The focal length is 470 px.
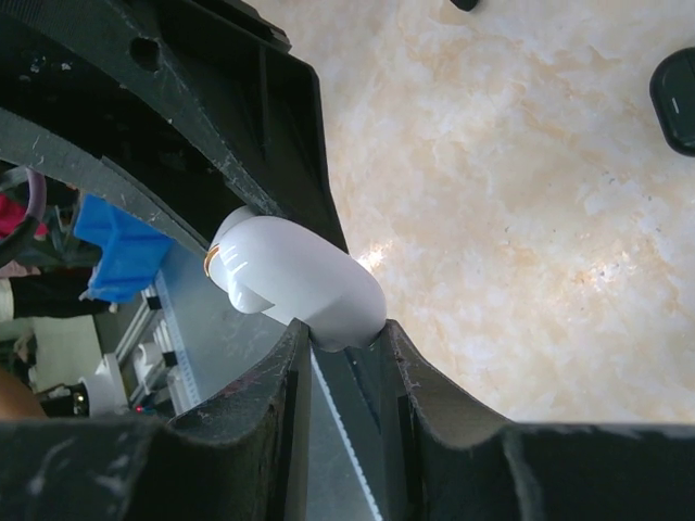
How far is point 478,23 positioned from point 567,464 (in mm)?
438

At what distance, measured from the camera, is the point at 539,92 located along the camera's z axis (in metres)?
0.363

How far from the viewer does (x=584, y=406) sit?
0.351 metres

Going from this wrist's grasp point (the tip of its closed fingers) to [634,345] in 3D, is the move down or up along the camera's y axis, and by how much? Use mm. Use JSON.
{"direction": "down", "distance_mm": 39}

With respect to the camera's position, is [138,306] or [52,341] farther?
[52,341]

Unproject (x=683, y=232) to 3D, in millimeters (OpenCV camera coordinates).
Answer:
(219, -18, 297)

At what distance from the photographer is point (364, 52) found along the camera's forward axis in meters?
0.500

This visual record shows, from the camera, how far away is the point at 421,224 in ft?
1.501

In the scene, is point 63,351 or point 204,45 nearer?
point 204,45

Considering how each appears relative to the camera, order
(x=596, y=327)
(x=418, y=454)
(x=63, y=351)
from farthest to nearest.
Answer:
(x=63, y=351)
(x=596, y=327)
(x=418, y=454)

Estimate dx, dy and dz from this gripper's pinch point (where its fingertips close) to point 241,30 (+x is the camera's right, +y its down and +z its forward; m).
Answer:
(-0.036, -0.097, 0.007)

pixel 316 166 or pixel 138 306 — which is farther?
pixel 138 306

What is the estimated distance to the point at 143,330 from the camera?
39.14 inches

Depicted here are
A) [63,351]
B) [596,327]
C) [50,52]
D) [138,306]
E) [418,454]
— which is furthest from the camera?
[63,351]

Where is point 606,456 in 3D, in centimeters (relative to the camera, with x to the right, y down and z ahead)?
(1.8, 1.4, 3.1)

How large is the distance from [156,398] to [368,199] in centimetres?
72.9

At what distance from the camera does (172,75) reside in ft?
0.431

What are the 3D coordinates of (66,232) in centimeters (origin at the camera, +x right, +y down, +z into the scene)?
(-228.8, -22.6, 387.6)

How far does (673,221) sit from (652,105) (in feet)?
0.260

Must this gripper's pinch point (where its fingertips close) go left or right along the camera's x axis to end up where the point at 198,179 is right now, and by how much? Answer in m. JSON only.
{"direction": "left", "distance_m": 0.056}

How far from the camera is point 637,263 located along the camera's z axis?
31.8 centimetres

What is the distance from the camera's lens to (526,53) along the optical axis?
369 mm

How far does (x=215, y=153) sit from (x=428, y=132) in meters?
0.339

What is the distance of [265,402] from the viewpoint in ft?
0.268

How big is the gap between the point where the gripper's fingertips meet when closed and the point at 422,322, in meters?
0.325

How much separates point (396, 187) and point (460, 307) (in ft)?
0.456

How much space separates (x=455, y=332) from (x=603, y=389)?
0.436 feet
